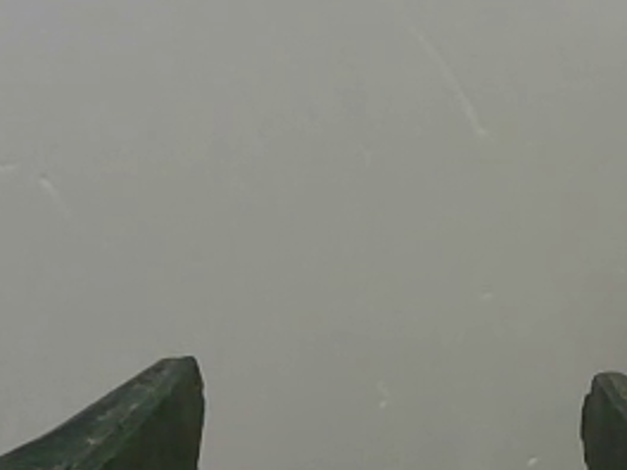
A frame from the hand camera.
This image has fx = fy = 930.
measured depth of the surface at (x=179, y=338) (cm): 44
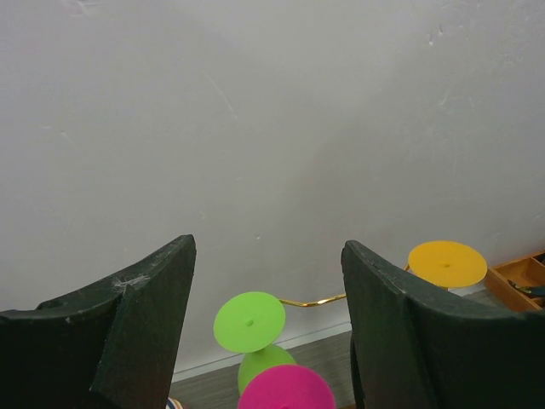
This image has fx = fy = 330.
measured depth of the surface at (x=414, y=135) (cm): 46
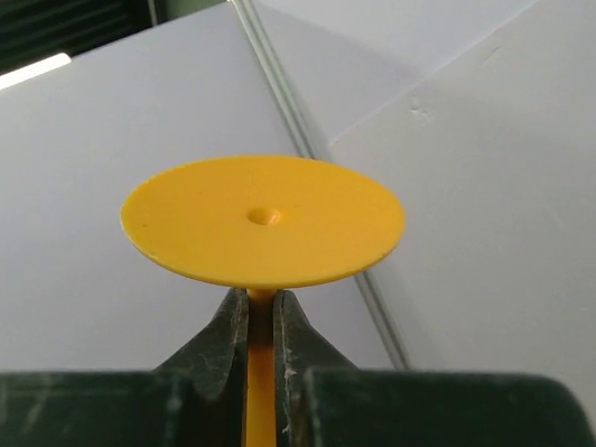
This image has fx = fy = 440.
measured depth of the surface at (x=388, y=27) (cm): 49
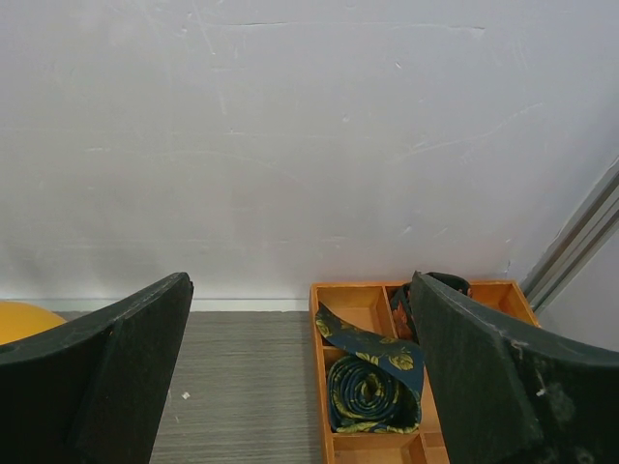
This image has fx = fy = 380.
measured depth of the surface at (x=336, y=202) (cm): 40
